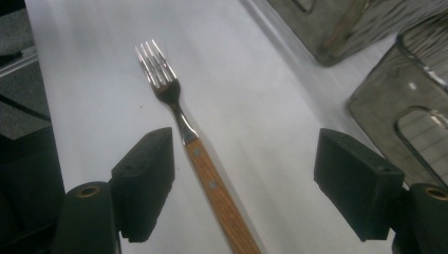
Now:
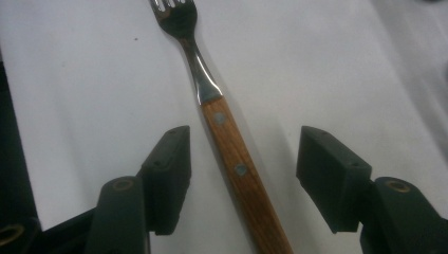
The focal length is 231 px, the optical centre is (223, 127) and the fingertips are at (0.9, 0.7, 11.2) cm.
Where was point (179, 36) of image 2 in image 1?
[169, 102]
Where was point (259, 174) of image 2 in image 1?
[226, 186]
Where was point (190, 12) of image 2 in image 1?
[176, 86]
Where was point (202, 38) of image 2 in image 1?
[184, 103]
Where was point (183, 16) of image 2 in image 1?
[171, 90]
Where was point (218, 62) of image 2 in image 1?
[196, 117]
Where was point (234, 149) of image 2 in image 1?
[207, 171]
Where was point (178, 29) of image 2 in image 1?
[168, 98]
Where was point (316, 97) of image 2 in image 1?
[262, 132]
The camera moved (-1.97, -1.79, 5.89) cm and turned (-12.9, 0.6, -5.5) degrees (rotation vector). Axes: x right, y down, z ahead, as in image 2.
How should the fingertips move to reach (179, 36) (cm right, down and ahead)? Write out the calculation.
Same point in image 1: (169, 102)
Lens distortion: small, but the point shifts too little to triangulate reliably
Estimated depth ≈ 12.6 cm
Right of the camera = (x − centre x) × depth / focal length = (179 − 223) × 12.6 / 231 = -2.4 cm
Down from the camera = (y − centre y) × depth / focal length = (36 − 127) × 12.6 / 231 = -5.0 cm
Offset = (right, down, depth) − fingertips = (-2.4, -5.0, 12.6) − (0.9, 0.7, 11.2) = (-3.3, -5.7, 1.4) cm
Is that point where the fingertips would close? no
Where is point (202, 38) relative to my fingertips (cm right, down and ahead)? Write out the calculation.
Same point in image 1: (184, 103)
Lens distortion: small
Corrected for the turn = (184, 103) rotated by (12.9, -0.6, 5.5) degrees = (185, 44)
Parallax in x = 185 − 202 = -17 px
Pixels from centre = 185 − 223 = -38 px
Depth = (focal length × move right − pixels from centre × move ahead) / parallax = (231 × (-1.97) − (-38) × 5.89) / (-17) = (-455.07 − (-223.82)) / (-17) = -231.25 / (-17) = 13.6 cm
Right of the camera = (x − centre x) × depth / focal length = (202 − 223) × 13.6 / 231 = -1.2 cm
Down from the camera = (y − centre y) × depth / focal length = (38 − 127) × 13.6 / 231 = -5.2 cm
Offset = (right, down, depth) − fingertips = (-1.2, -5.2, 13.6) − (0.9, 0.7, 11.2) = (-2.1, -5.9, 2.4) cm
Is that point where the fingertips would close? no
